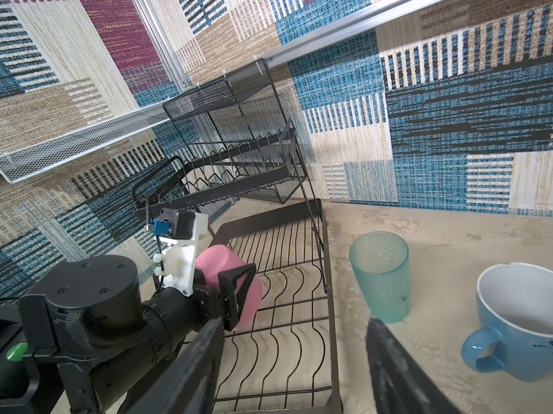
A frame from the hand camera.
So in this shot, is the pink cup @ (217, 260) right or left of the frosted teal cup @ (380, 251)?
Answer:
left
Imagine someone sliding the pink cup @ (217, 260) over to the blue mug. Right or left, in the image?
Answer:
right
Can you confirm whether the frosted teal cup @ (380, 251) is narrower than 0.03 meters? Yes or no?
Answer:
no
